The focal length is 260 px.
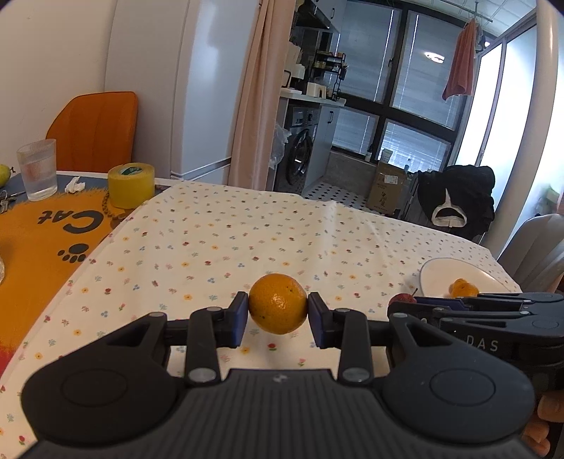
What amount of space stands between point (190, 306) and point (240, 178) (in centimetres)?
104.0

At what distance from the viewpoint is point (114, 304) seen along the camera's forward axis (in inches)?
8.04

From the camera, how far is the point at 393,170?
90.94 inches

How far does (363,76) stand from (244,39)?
2.005 metres

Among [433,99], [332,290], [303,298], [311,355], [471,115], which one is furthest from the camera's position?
[433,99]

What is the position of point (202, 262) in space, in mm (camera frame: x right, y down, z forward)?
(-87, 29, 286)

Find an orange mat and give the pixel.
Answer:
(39, 233)

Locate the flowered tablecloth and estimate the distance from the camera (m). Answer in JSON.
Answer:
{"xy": [247, 233], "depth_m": 0.355}

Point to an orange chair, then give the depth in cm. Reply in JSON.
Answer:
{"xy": [93, 131], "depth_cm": 75.9}

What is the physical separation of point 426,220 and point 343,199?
4.610ft

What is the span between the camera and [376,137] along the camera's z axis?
2.504m

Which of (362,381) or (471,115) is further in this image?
(471,115)

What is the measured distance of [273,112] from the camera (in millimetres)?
1153

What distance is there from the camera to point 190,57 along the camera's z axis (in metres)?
0.661

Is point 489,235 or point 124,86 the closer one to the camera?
point 124,86

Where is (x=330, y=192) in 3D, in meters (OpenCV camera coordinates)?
(0.508, -0.434, 2.583)

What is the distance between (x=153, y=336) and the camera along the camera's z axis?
0.077 metres

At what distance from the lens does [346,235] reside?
40.4 cm

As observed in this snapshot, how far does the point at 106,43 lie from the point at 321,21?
1.635 metres

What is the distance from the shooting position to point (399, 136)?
2.423 meters
